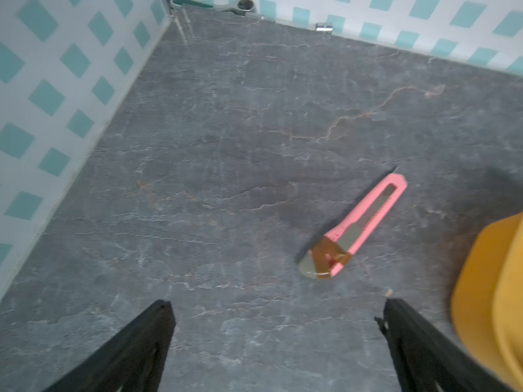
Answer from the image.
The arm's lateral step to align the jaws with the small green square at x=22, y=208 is 30 centimetres to the left.
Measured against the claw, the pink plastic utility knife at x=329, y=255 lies right.
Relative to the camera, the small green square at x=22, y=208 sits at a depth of 26 centimetres.
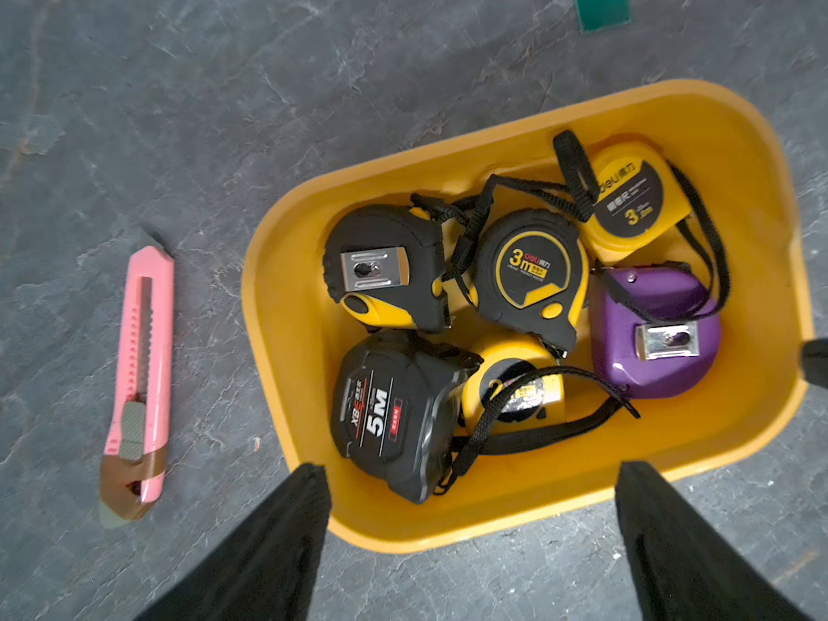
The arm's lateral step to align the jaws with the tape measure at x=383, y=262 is 4 centimetres to the left.
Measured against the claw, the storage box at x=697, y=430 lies right.
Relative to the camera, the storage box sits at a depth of 20 centimetres.
